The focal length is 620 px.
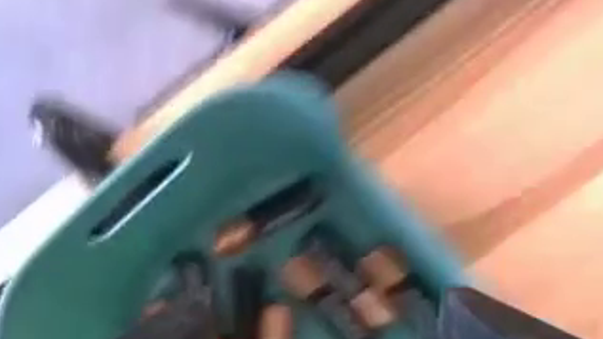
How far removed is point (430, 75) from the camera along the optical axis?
0.888 feet

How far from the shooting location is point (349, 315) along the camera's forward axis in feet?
0.808

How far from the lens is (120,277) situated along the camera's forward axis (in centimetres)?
24.6

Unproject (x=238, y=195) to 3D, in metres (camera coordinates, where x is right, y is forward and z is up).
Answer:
(-0.027, 0.260, -0.011)

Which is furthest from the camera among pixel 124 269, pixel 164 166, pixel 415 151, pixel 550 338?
pixel 415 151

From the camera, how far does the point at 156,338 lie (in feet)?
0.263

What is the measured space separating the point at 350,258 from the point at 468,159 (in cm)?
6.5

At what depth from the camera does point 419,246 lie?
221 millimetres

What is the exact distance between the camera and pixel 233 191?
0.257 metres

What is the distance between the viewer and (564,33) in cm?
26.5

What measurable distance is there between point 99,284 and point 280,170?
0.086m

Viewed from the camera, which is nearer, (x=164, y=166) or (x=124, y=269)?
(x=164, y=166)

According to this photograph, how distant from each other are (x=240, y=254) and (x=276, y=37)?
95 millimetres

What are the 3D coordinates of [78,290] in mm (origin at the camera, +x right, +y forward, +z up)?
(-85, 229, -46)

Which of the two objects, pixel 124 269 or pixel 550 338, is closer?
pixel 550 338

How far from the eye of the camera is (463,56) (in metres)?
0.270

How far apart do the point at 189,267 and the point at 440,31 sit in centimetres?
14.8

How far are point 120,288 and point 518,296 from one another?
0.163m

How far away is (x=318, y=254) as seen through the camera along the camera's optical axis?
0.825 feet

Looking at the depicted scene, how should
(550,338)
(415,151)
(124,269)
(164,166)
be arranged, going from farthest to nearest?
(415,151) → (124,269) → (164,166) → (550,338)

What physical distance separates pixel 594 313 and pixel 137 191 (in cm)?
18.3

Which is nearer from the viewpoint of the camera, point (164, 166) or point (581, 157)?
point (164, 166)

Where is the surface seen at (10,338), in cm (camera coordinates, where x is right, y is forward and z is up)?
(-9.9, 20.3, -5.7)
